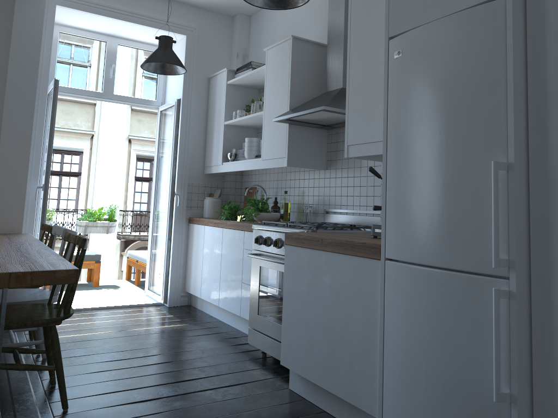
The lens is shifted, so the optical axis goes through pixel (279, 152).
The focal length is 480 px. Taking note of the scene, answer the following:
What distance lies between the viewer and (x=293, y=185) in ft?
13.9

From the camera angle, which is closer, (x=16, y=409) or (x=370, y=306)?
(x=370, y=306)

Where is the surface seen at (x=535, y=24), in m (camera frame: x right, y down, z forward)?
(0.90, -0.45, 1.69)

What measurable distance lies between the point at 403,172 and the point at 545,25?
75cm

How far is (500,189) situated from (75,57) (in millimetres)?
28616

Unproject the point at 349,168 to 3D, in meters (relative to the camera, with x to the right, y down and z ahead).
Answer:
(0.53, 0.13, 3.64)

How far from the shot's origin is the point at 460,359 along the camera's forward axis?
5.59 feet

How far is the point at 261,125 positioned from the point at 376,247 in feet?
8.86

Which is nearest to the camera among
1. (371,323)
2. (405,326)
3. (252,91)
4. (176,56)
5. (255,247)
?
(405,326)

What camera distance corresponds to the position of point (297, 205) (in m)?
4.17

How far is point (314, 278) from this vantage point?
251cm

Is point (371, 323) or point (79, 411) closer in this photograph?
point (371, 323)

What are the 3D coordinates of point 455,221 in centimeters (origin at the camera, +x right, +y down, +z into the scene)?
(65, 26, 178)

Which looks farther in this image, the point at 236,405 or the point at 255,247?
the point at 255,247

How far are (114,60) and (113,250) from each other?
850cm

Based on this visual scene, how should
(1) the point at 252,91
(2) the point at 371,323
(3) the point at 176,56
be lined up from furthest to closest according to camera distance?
1. (1) the point at 252,91
2. (3) the point at 176,56
3. (2) the point at 371,323

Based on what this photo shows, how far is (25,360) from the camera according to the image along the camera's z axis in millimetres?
3001

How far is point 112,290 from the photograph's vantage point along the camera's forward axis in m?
5.44

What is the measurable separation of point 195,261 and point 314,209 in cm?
143

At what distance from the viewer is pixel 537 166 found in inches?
64.3

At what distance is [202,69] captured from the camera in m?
5.11

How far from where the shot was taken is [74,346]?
131 inches

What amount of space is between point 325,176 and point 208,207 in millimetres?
1490
